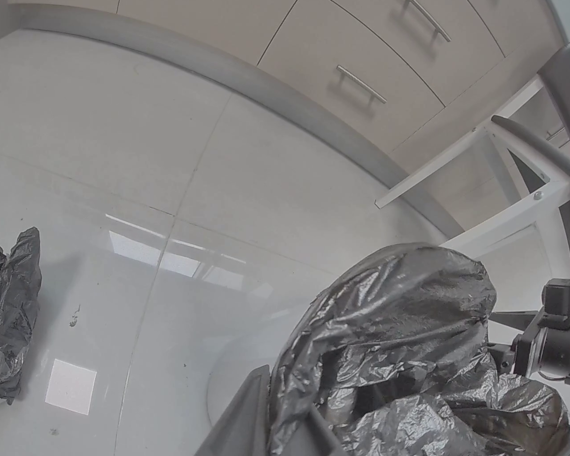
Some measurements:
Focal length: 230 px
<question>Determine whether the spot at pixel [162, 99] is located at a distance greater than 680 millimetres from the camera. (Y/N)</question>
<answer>N.</answer>
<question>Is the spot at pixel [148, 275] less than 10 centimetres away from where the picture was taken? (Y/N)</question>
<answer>N.</answer>
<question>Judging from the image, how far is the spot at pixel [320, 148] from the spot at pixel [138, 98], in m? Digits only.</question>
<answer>0.503</answer>
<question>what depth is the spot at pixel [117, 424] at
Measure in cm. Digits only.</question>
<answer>15.7</answer>
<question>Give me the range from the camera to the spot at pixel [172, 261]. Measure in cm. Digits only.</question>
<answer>29.3</answer>
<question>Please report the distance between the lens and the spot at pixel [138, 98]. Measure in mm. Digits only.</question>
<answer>401</answer>
